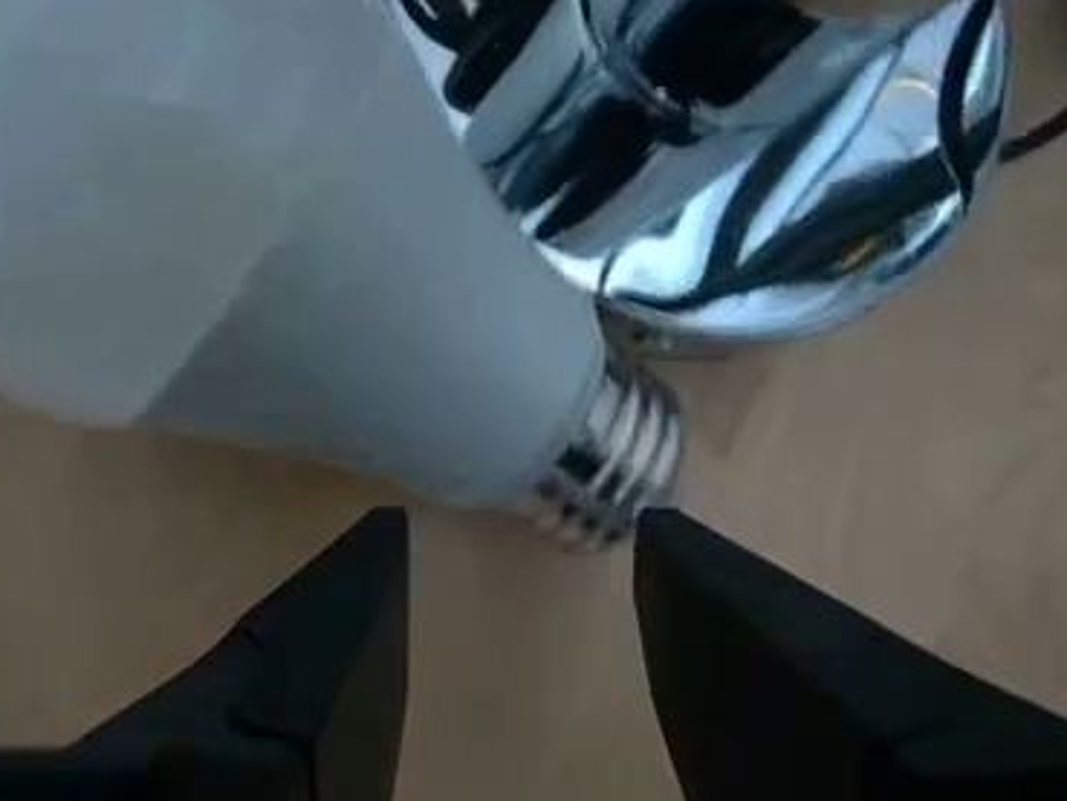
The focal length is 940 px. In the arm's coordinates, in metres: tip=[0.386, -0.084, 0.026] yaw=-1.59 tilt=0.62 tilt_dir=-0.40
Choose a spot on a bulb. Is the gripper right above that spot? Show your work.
Bulb: at (177, 221)
Where the gripper would land: (461, 559)
Error right in the picture ≈ -0.040 m
Error up in the picture ≈ 0.027 m
Picture right, in the arm's axes = (cos(yaw), sin(yaw)) = (cos(-1.59), sin(-1.59)) = (-0.019, -1.000)
Picture up, in the arm's axes = (-sin(yaw), cos(yaw)) = (1.000, -0.019)
Move = error right × picture right + error up × picture up = -0.040 × (-0.019, -1.000) + 0.027 × (1.000, -0.019) = (0.028, 0.039) m
Goal = tip + move = (0.386, -0.084) + (0.028, 0.039) = (0.414, -0.045) m
Distance to move = √(0.028² + 0.039²) = 0.048 m
Lined up (within 0.02 m)? 0.048 ≥ 0.02, so no
